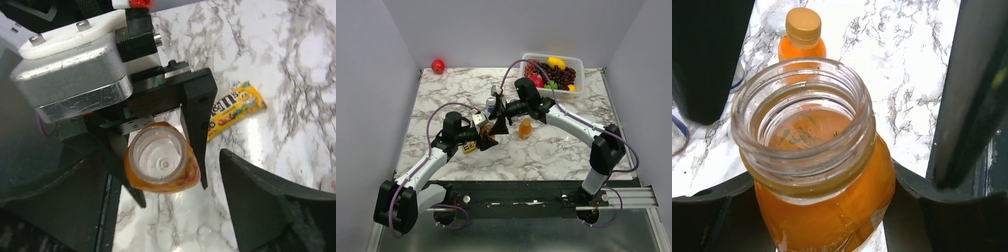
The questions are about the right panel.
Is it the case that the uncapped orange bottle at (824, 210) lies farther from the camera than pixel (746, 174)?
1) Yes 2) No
2) No
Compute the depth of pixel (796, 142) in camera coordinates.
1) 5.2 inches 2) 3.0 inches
2) 3.0 inches
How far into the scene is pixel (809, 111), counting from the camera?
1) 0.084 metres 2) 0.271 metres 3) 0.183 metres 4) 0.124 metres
1) 0.084 metres
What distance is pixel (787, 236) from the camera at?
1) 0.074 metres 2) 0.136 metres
1) 0.074 metres
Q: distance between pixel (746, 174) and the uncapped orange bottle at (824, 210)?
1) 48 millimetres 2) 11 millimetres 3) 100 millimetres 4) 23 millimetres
1) 48 millimetres
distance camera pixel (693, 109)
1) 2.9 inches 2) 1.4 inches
1) 2.9 inches
